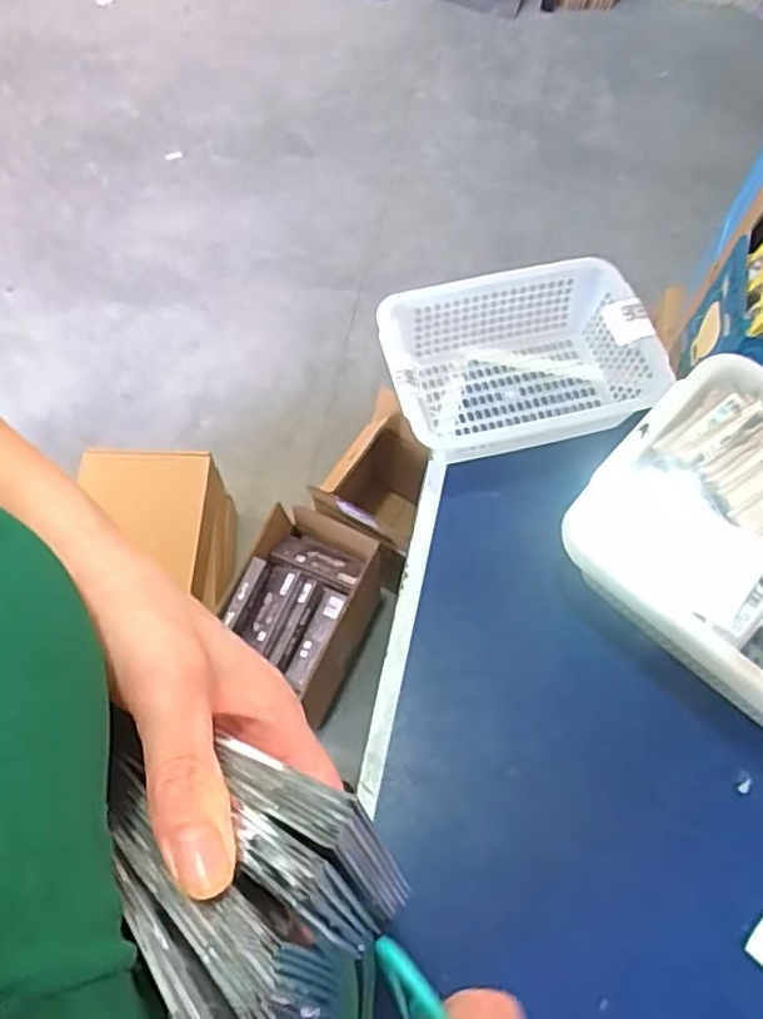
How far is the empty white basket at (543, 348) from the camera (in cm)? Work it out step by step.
Endpoints: (392, 387), (655, 331)
True span ≈ 28.4 cm
Span in pixels = √((655 - 392)² + (387 - 331)²) = 269 px
Focal length ≈ 730 px
Distance = focal length · true span / span in pixels = 730 · 28.4 / 269 = 77.1 cm
